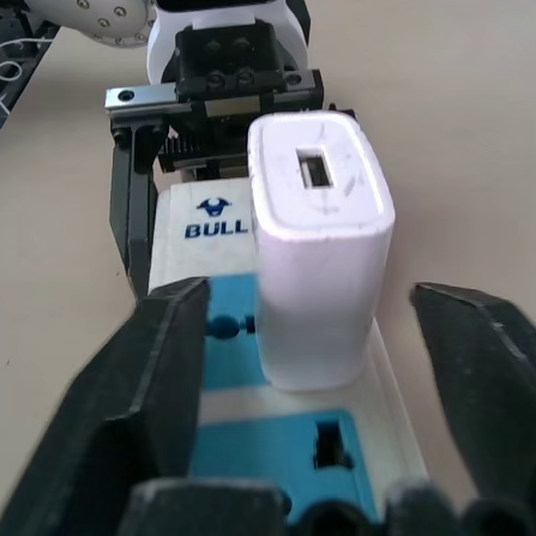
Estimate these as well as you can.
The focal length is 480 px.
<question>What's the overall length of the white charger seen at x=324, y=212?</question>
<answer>6.5 centimeters</answer>
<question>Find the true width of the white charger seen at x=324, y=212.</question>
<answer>2.5 centimeters</answer>
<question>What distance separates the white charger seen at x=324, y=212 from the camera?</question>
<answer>8.9 centimeters</answer>
